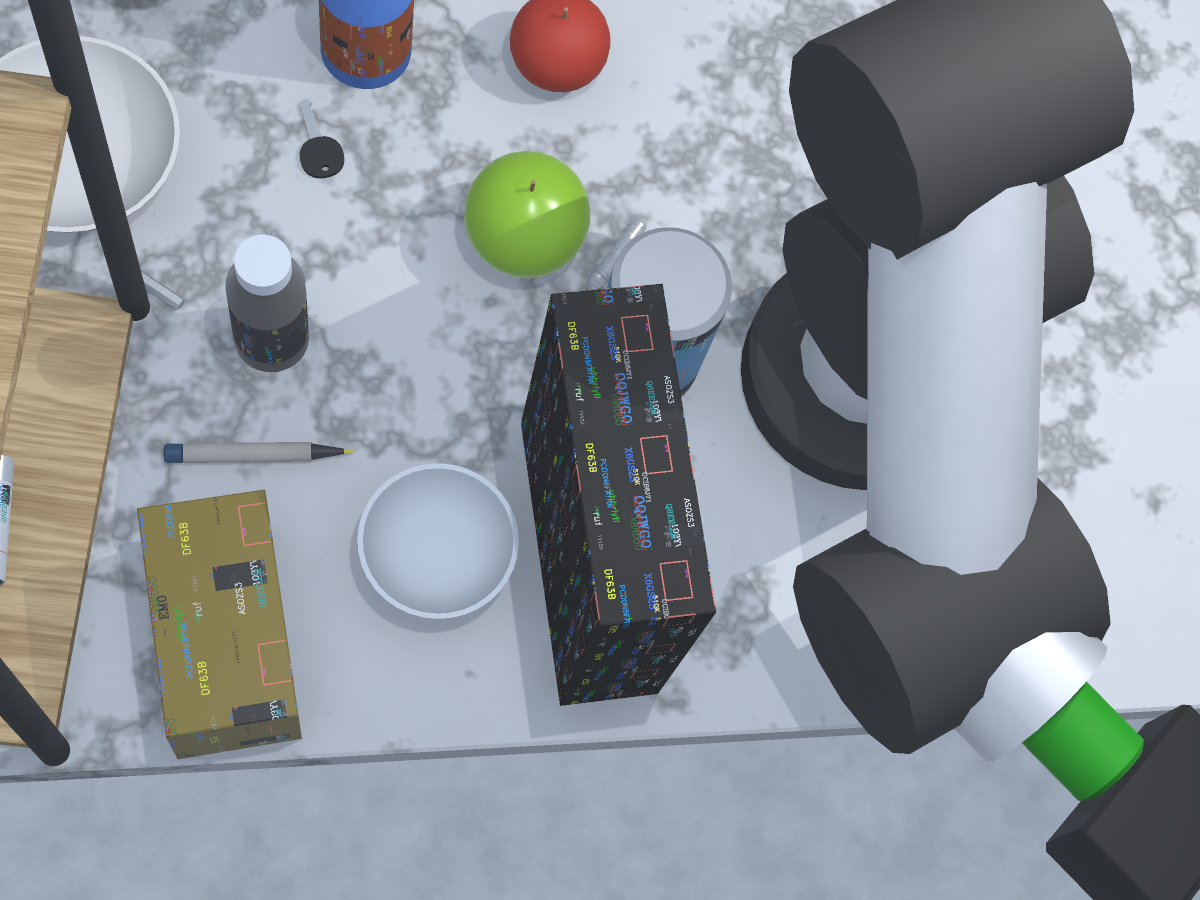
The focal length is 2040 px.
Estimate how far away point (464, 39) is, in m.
1.267
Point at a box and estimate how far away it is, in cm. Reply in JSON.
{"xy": [614, 495], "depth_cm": 97.5}
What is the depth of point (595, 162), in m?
1.251
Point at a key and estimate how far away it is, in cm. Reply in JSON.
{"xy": [319, 148], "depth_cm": 123.1}
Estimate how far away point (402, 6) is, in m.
1.175
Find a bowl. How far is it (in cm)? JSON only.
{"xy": [438, 541], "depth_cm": 116.3}
